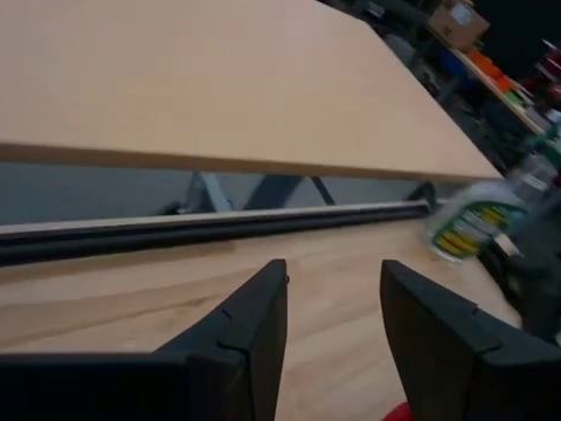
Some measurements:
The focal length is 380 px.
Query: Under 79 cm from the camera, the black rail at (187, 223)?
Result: yes
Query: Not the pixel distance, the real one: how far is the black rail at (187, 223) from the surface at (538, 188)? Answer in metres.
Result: approximately 0.49 m
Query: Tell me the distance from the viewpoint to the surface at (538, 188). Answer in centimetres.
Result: approximately 53 cm
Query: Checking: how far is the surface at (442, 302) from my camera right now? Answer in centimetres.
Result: approximately 8 cm
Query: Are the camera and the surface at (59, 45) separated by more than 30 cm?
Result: yes
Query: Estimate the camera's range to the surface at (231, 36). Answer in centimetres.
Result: approximately 70 cm
